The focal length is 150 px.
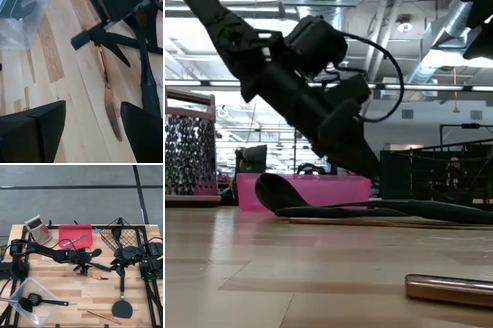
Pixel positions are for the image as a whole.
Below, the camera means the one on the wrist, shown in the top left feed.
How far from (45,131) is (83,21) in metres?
0.41

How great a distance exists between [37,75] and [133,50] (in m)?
0.26

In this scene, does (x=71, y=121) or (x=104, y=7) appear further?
(x=71, y=121)

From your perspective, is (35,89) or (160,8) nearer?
(160,8)

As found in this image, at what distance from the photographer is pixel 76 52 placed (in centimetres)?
39.5

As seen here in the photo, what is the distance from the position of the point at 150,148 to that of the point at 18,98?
1.341 feet

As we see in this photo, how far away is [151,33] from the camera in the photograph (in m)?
0.24

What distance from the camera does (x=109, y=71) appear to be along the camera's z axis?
34.0 centimetres

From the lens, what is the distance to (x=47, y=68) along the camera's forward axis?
41.5 cm

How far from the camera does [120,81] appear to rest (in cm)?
32.3

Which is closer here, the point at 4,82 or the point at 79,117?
the point at 79,117

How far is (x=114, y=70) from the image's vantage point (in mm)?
338

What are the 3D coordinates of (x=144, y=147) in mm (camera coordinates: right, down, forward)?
(32, 34, 75)

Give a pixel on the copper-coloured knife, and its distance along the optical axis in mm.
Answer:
(109, 98), 319 mm

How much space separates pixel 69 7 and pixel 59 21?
5.9cm

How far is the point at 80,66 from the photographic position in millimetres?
376

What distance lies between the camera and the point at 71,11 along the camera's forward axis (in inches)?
17.88

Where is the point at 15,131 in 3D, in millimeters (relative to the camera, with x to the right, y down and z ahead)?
(-19, 15, 43)
